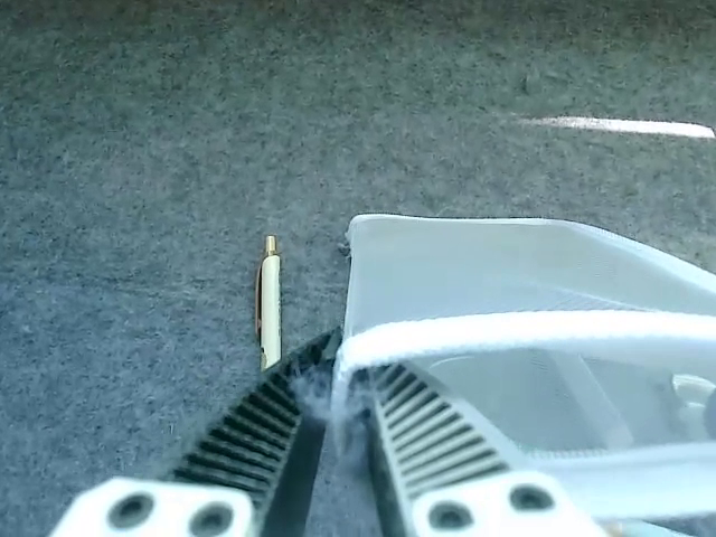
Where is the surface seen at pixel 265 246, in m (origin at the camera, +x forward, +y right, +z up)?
(0.288, -0.052, 0.012)

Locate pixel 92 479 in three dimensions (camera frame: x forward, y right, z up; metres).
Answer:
(0.254, -0.133, -0.106)

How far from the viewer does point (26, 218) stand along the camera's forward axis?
0.963ft

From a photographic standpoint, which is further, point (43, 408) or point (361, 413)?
point (43, 408)

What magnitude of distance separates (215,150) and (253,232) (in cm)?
5.9

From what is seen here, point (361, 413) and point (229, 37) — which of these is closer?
point (361, 413)

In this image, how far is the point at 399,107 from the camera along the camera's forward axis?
12.47 inches

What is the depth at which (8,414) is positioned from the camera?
263 mm

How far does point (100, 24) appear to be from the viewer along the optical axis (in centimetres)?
33.2

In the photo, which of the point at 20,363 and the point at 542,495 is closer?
the point at 542,495

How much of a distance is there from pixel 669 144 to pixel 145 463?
1.147 ft

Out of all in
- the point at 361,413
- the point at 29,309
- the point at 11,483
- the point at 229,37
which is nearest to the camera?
the point at 361,413

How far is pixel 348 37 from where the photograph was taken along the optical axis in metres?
0.332

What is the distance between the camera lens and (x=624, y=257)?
0.910ft

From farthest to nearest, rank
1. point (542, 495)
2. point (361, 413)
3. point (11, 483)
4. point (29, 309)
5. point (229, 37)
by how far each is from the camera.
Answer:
point (229, 37) → point (29, 309) → point (11, 483) → point (361, 413) → point (542, 495)

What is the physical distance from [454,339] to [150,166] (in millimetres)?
253

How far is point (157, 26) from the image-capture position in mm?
332

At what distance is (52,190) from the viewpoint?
0.979 feet

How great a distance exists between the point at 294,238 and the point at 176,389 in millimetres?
103

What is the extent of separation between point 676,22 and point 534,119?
0.129 meters

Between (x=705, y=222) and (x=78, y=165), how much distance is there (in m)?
0.372

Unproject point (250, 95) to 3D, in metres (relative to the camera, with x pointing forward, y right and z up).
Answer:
(0.318, -0.067, 0.107)

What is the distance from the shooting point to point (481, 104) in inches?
12.51
